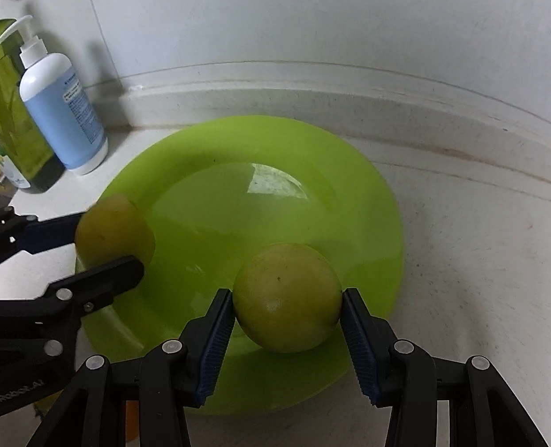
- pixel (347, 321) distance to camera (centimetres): 10.0
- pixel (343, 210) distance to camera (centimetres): 16.9
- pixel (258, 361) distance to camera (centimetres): 12.3
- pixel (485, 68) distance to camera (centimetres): 14.4
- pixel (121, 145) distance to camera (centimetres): 26.0
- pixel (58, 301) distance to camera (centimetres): 8.0
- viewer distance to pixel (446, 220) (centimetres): 17.2
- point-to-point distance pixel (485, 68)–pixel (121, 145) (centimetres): 36.1
